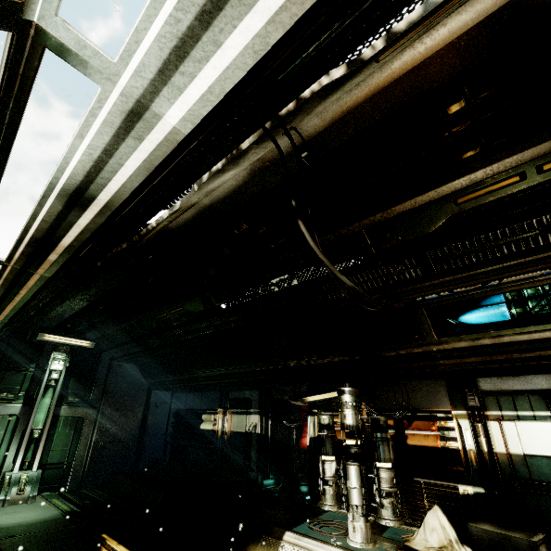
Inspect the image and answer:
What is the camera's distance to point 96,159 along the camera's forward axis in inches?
90.1

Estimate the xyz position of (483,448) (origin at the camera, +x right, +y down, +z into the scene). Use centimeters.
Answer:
(367, 307, 529)

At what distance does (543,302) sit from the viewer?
4689 mm

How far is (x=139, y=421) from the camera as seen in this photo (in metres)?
11.1

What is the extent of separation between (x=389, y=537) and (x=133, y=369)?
992 centimetres

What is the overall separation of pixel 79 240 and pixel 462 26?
3.96 m

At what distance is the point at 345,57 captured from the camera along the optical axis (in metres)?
1.93

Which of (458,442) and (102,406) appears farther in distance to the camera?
(102,406)

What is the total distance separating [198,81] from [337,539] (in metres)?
6.60

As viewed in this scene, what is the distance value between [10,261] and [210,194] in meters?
2.84

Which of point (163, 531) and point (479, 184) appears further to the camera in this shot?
point (163, 531)

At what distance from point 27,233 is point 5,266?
1.28m

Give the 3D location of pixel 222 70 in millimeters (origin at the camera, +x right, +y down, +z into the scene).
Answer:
(-308, -1164, 1708)

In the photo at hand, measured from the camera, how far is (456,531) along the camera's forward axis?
462 centimetres

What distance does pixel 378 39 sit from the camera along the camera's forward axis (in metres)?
2.04

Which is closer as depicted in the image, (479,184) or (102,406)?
(479,184)

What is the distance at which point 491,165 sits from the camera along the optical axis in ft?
10.4

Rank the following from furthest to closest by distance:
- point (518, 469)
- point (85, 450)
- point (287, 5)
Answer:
point (85, 450)
point (518, 469)
point (287, 5)

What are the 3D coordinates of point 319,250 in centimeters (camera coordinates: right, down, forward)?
(32, -18, 222)

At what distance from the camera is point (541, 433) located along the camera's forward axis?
4.88 metres

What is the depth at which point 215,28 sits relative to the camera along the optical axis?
153 centimetres

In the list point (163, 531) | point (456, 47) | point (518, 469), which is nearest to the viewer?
point (456, 47)

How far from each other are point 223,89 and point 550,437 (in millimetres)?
6687
